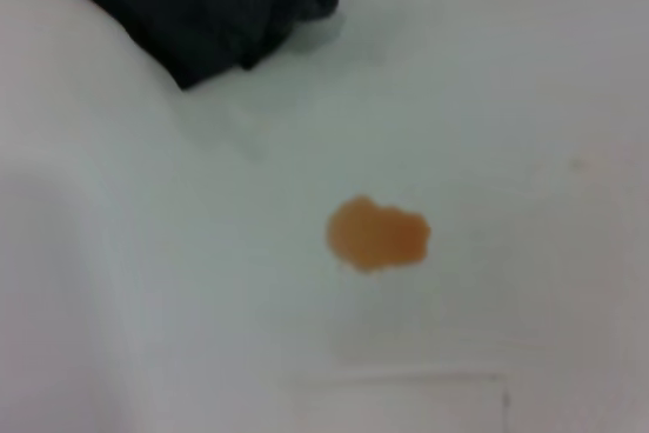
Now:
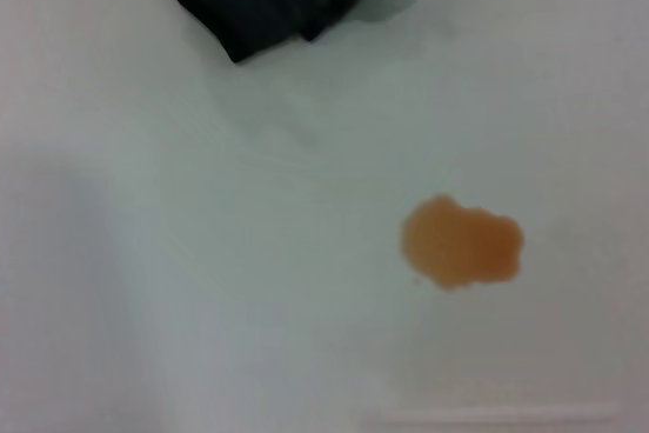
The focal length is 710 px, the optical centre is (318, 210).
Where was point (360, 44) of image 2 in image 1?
[291, 71]
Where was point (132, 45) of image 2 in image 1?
[94, 77]
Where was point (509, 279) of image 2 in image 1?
[417, 263]
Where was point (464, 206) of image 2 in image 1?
[380, 204]
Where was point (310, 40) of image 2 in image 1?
[248, 69]
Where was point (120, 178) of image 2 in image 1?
[85, 190]
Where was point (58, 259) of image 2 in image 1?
[32, 260]
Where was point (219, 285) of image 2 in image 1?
[171, 276]
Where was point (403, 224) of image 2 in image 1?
[328, 220]
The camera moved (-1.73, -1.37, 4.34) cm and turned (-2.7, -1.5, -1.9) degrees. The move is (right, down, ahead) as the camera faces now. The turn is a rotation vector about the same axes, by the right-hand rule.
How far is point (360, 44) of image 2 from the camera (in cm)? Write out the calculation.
In image 1: (291, 71)
Lens distortion: small
With the camera's turn undone = (291, 71) rotated by (2.7, 1.5, 1.9) degrees = (315, 35)
Shift in x = 315 - 360 = -45 px
Pixels from centre = 315 - 318 = -3 px
Depth = (focal length * move right - pixels from centre * move ahead) / shift = (710 * (-1.73) - (-3) * 4.34) / (-45) = (-1228.3 - (-13.02)) / (-45) = -1215.28 / (-45) = 27.0 cm
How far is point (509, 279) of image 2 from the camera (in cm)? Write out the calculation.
In image 1: (417, 263)
Lens distortion: small
With the camera's turn undone = (417, 263) rotated by (2.7, 1.5, 1.9) degrees = (434, 233)
Shift in x = 434 - 509 = -75 px
Pixels from centre = 434 - 318 = 116 px
Depth = (focal length * move right - pixels from centre * move ahead) / shift = (710 * (-1.73) - 116 * 4.34) / (-75) = (-1228.3 - 503.44) / (-75) = -1731.74 / (-75) = 23.1 cm
